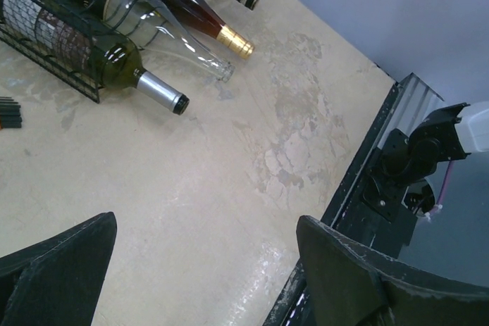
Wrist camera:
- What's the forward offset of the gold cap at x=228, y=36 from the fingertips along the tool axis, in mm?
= 424
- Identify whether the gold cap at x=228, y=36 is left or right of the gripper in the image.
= right
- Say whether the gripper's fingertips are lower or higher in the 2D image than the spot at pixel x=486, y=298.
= Higher.
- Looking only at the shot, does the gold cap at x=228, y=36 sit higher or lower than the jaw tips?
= Higher.
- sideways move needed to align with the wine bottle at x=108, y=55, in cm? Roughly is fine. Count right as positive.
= -14
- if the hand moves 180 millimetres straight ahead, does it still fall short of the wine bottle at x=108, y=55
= Yes.
